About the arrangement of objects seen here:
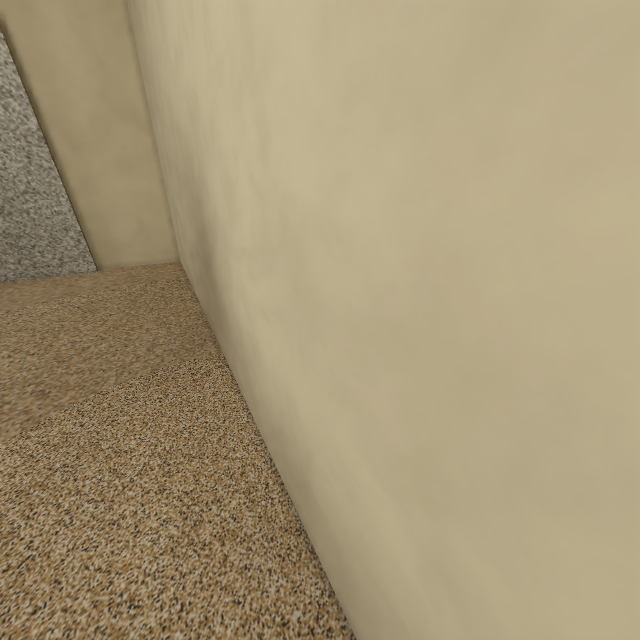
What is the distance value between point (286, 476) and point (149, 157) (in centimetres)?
270.3

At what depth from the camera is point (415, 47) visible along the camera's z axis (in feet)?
0.757

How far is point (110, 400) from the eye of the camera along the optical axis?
4.176ft

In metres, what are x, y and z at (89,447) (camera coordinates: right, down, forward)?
(-0.970, 0.536, 1.078)

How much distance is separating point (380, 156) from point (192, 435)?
4.268 feet

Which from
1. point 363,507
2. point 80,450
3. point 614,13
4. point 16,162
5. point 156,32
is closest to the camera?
point 614,13

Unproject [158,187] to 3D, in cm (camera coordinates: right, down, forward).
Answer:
(-147.7, -121.2, 234.3)

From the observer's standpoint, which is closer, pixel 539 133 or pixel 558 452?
pixel 539 133

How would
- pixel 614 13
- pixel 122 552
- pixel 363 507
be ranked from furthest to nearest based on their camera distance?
pixel 122 552
pixel 363 507
pixel 614 13

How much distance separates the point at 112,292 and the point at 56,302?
33.9cm

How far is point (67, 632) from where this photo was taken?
0.682 m

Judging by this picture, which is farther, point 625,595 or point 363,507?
point 363,507

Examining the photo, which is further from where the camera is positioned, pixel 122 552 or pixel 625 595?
pixel 122 552

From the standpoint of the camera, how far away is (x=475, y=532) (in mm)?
294

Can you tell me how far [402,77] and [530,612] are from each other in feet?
1.793

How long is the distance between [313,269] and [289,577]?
3.196 feet

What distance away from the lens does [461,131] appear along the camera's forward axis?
0.704 feet

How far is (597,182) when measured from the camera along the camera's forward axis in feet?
0.519

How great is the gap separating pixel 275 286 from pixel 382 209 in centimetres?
38.7

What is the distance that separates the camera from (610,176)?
0.153m

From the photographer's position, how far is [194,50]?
760 millimetres

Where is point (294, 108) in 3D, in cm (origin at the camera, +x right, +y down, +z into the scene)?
(-4.0, -33.5, 40.5)

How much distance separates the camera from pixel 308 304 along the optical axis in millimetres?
513
